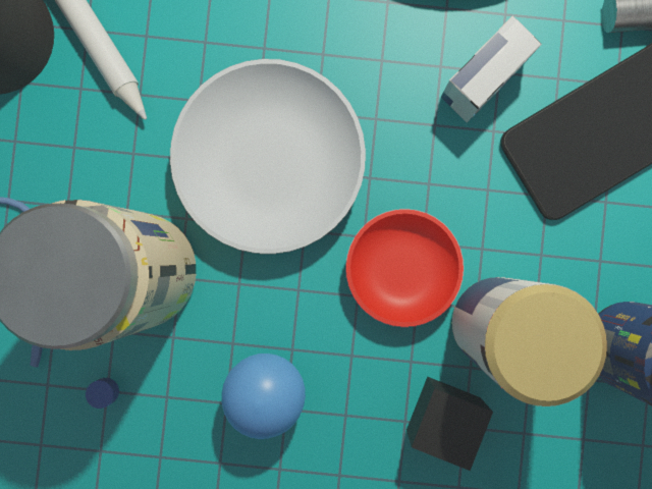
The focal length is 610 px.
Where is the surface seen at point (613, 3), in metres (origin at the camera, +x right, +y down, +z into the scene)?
(0.203, -0.170, 0.422)

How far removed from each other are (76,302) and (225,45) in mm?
226

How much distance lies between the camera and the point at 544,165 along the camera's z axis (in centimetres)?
43.6

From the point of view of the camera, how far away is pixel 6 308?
0.330 metres

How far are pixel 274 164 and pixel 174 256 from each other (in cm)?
10.2

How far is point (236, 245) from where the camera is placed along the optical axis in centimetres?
42.7

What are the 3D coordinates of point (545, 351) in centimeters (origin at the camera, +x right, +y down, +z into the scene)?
(11.7, 5.7, 32.2)

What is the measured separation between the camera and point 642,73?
1.423 ft

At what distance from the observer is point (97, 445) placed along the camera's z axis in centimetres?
45.6

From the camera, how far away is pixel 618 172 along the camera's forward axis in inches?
17.06

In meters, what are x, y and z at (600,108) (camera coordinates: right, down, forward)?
(0.199, -0.099, 0.435)

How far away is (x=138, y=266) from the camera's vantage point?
343 millimetres

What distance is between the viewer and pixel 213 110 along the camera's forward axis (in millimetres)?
443

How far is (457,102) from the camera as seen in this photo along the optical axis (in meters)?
0.427
